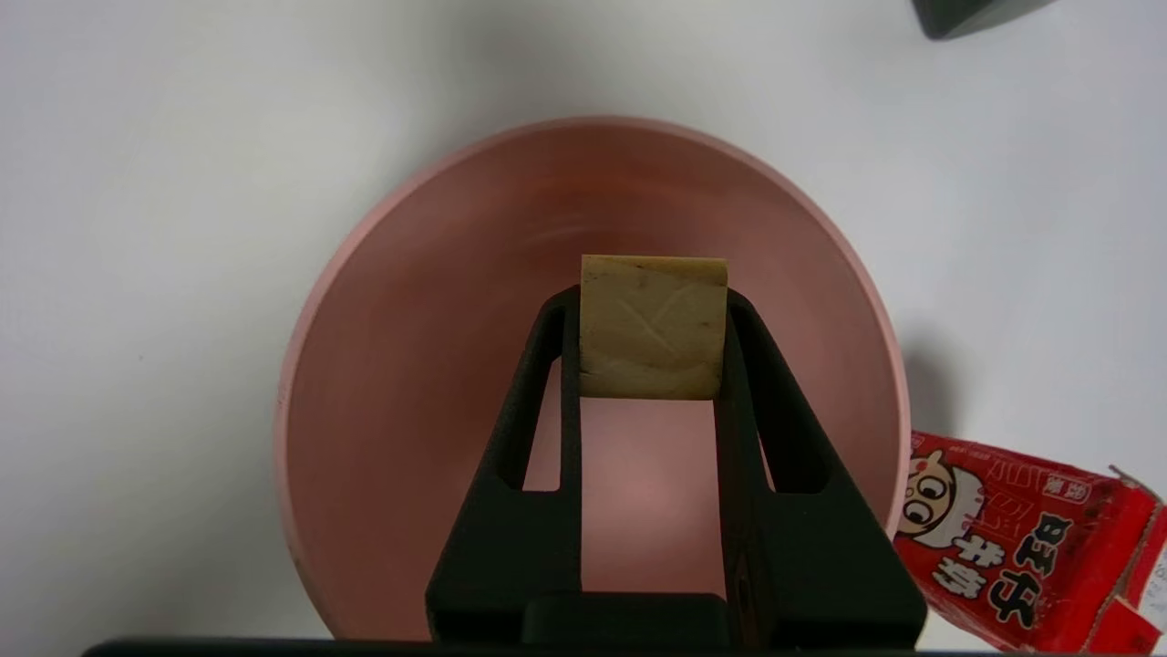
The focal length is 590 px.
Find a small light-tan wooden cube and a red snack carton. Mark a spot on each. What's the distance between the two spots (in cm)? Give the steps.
Small light-tan wooden cube: at (652, 329), depth ≈ 11.1 cm
Red snack carton: at (1020, 548), depth ≈ 14.9 cm
Offset across the image ≈ 11.3 cm
Depth offset = 14.9 − 11.1 = 3.8 cm
Distance = √(offset across the image² + depth offset²) = √(11.3² + 3.8²) = 11.9 cm
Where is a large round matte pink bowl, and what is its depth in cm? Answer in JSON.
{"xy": [411, 365], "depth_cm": 18.0}
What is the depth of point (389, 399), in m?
0.172
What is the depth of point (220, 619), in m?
0.191
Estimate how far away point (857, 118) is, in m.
0.232
